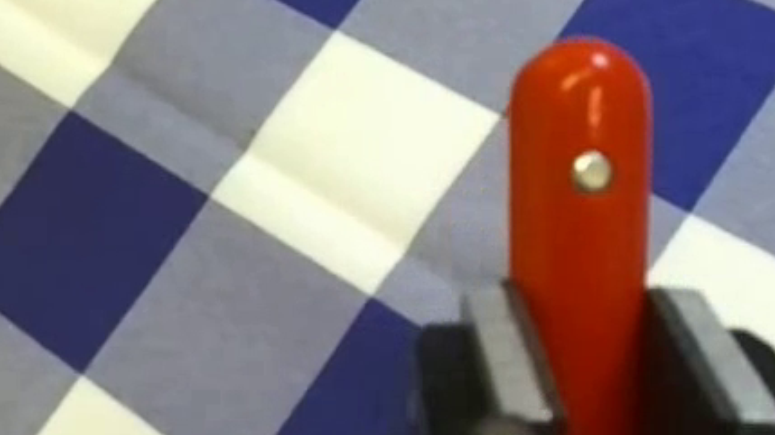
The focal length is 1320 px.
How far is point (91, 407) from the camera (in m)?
0.254
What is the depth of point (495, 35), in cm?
26.2
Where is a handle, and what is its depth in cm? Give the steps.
Position in the image: (582, 139)
Endpoints: (517, 289), (644, 289)
Span in pixels = 644 - 517 = 127 px
Physical span ≈ 1.5 cm
Distance = focal length * physical span / span in pixels = 1320 * 1.5 / 127 = 15.6 cm
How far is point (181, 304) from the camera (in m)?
0.257
